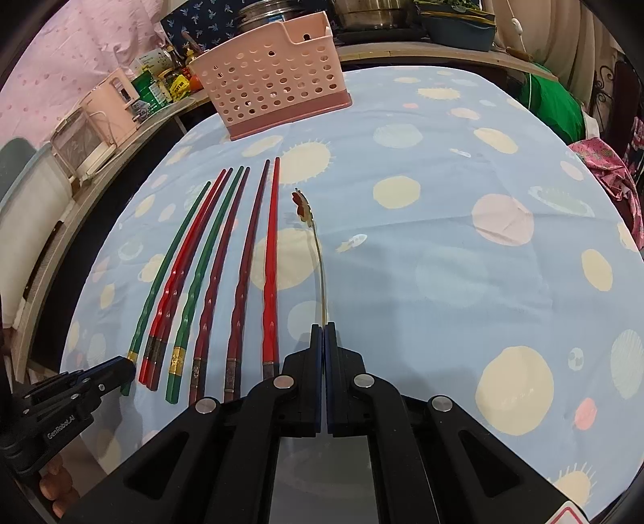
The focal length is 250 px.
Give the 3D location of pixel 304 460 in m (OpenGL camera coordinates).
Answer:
(-0.009, -0.092, -0.095)

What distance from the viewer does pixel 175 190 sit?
0.286 meters

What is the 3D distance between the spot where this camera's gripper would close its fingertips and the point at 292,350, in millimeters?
19

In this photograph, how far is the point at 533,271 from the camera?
4.28 inches

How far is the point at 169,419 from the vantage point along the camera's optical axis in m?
0.121

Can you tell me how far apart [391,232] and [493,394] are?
0.366 feet

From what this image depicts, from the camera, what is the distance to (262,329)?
0.460 feet

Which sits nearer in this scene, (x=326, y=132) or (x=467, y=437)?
(x=467, y=437)

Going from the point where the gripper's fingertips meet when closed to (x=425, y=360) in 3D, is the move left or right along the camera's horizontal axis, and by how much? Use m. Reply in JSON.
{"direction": "right", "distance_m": 0.048}

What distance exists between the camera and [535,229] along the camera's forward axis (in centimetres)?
12.1

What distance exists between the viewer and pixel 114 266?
0.240 m

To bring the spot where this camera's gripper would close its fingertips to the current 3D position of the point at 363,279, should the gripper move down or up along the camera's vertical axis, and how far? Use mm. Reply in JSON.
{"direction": "up", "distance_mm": 32}

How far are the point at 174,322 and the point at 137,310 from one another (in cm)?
6.3

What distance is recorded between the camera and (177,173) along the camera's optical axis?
31.9 centimetres

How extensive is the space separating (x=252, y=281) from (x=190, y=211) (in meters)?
0.141

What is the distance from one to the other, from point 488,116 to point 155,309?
40.0cm

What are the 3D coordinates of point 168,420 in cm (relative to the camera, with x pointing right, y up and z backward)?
(-10.4, -10.0, -12.0)

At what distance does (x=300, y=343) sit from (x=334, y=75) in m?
0.308

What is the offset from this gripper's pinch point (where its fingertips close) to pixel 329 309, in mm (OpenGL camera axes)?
(2, 15, -7)

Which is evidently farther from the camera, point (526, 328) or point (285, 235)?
point (285, 235)

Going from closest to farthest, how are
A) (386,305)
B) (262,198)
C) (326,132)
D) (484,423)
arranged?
(484,423) → (386,305) → (262,198) → (326,132)

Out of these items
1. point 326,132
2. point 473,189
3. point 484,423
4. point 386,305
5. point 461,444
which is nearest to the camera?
point 461,444

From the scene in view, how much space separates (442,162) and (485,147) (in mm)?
57

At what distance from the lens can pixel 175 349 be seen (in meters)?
0.145

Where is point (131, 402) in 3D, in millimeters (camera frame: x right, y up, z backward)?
(-153, -105, -133)

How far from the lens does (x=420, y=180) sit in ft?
0.553

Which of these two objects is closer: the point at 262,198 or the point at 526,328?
the point at 526,328
